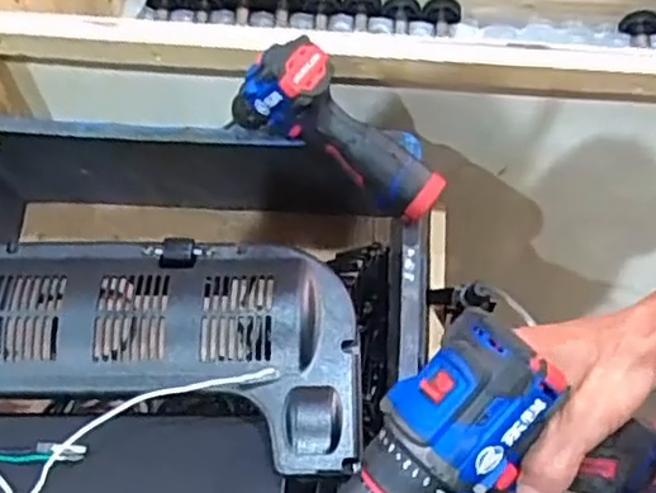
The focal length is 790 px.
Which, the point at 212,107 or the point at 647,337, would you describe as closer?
the point at 647,337

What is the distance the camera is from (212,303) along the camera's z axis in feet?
1.729

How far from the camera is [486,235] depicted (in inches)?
40.86

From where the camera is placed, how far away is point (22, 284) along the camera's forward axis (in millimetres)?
530

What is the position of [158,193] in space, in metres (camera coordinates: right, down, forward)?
(-0.194, -0.059, 0.920)

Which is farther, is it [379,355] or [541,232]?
[541,232]

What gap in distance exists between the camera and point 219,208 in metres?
0.942

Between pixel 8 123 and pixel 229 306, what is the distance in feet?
1.356

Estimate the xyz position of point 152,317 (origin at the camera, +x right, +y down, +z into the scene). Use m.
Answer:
(-0.116, 0.048, 0.521)

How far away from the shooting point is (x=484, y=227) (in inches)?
40.33

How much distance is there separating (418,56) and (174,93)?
254 millimetres

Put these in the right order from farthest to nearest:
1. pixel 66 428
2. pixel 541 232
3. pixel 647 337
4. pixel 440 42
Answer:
1. pixel 541 232
2. pixel 440 42
3. pixel 66 428
4. pixel 647 337

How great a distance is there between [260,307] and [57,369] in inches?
5.36

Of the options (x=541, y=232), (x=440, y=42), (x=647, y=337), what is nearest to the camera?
(x=647, y=337)

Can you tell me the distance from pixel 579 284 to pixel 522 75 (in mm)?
458

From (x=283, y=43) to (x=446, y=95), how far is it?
182 millimetres

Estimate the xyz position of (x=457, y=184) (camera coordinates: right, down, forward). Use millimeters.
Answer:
(154, -71, 944)

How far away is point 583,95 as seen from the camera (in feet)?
2.631

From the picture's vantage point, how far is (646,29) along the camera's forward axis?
1.503 meters

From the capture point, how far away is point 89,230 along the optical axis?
0.942m

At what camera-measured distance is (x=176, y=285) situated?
53.6cm

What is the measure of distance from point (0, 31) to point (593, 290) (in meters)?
0.831
